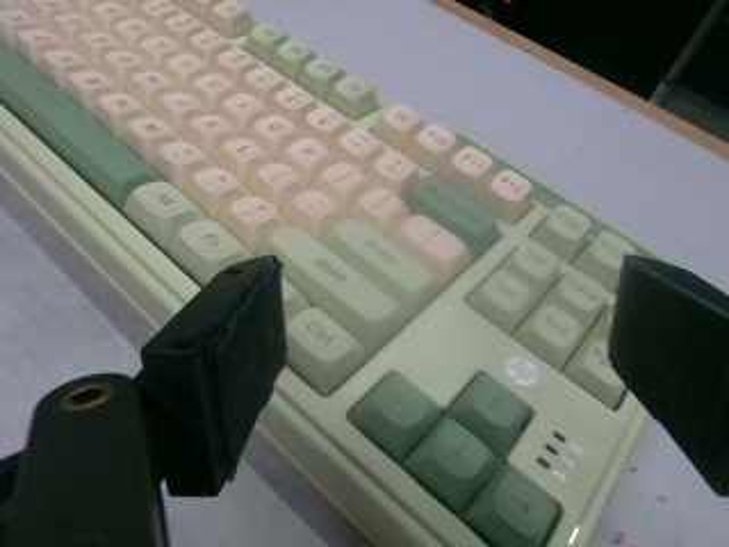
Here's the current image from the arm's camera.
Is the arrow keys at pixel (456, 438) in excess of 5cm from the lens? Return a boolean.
true
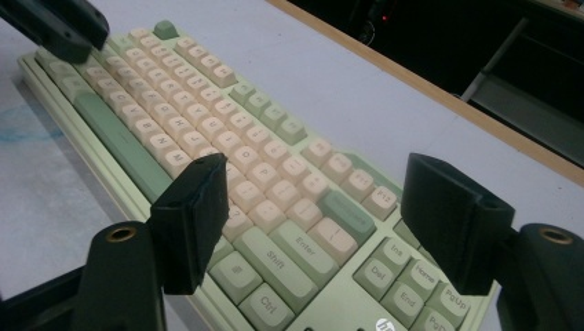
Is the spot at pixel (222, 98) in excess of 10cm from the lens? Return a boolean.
true
